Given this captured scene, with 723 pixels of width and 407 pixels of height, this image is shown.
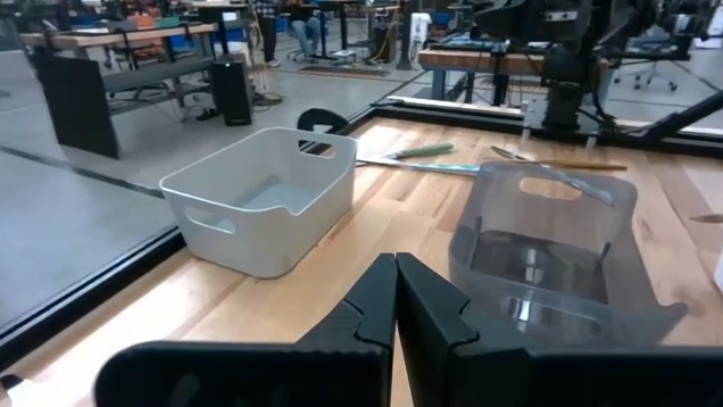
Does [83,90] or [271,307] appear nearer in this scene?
[271,307]

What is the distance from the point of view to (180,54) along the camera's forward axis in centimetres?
374.1

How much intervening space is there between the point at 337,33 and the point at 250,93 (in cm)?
267.1

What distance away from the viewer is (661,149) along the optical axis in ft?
1.969

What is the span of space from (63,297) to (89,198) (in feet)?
8.105

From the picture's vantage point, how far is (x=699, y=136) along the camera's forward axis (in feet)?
1.979

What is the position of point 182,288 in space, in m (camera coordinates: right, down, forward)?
(-0.167, 0.079, 0.342)

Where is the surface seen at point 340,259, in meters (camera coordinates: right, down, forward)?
(-0.021, 0.058, 0.377)

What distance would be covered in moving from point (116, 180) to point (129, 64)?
153.3cm

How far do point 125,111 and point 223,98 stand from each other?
36.99 inches

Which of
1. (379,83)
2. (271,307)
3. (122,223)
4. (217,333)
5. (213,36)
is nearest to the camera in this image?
(217,333)

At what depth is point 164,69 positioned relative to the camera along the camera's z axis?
10.959ft

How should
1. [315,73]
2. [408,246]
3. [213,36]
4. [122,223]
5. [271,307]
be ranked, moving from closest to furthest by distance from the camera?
[271,307] → [408,246] → [122,223] → [213,36] → [315,73]

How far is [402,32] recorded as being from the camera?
5.293 m

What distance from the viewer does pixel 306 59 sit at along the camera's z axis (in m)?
5.511

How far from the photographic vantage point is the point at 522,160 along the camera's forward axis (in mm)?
583

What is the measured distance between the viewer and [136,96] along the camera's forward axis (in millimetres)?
3725

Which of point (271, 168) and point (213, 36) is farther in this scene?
point (213, 36)

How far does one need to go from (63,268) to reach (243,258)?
6.246 ft

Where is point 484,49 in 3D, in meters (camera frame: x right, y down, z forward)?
(0.536, -0.669, 1.592)

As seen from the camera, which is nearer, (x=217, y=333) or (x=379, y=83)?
(x=217, y=333)

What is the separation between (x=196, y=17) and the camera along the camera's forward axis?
147.30 inches

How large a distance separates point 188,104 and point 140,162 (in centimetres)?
148.3
